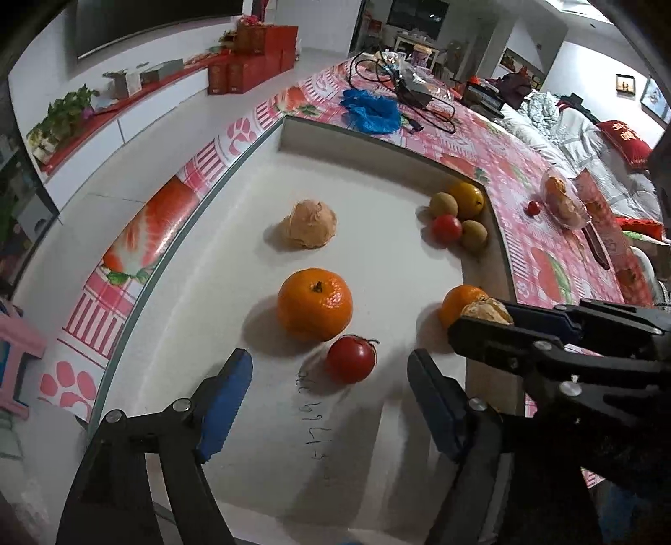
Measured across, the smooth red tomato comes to 2.4 centimetres.
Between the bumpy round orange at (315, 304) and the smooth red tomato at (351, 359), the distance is 3.0 centimetres.
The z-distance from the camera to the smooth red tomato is 11.3 centimetres.
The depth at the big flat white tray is 21.5 centimetres.
